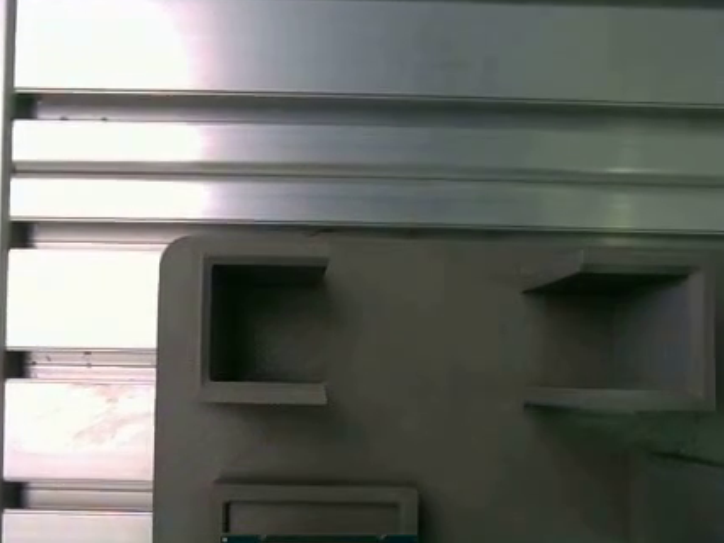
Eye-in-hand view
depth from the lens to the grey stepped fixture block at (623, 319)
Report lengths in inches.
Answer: 7.6 in.
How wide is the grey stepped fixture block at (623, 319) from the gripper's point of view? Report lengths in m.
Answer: 0.049 m.
